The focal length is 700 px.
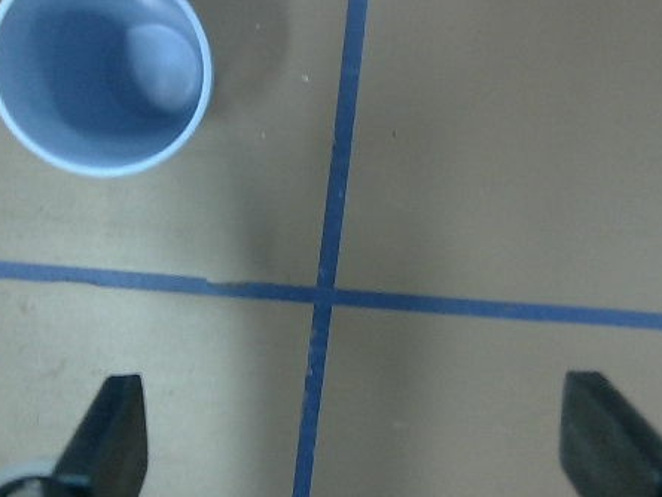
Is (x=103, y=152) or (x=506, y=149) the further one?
(x=506, y=149)

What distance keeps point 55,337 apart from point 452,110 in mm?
242

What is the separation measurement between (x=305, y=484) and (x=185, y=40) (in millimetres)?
252

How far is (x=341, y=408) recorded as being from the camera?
0.393m

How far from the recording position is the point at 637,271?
0.385 metres

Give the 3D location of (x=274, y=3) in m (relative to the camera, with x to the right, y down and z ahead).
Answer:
(-0.028, -0.120, 0.337)

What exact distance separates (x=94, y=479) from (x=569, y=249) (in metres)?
0.318

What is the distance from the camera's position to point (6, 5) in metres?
0.236

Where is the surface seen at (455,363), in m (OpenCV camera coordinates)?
(0.069, 0.064, 0.391)

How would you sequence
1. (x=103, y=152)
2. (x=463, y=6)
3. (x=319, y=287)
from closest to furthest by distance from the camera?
(x=103, y=152) < (x=463, y=6) < (x=319, y=287)

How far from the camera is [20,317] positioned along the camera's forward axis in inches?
14.42

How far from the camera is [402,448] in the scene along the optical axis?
1.318 ft

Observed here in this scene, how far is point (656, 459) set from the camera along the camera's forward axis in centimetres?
11.2

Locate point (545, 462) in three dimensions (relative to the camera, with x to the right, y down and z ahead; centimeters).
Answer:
(12.3, 12.3, 41.1)

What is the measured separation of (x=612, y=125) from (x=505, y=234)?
78 mm

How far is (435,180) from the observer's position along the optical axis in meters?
0.365

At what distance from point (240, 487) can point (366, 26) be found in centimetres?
26.3

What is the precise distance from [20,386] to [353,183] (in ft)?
0.695

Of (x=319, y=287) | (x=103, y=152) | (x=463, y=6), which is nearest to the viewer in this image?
(x=103, y=152)

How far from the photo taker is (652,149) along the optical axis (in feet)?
1.211

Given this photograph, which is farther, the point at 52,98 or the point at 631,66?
the point at 631,66

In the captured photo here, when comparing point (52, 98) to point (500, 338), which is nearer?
point (52, 98)

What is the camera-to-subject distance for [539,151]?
0.365 meters
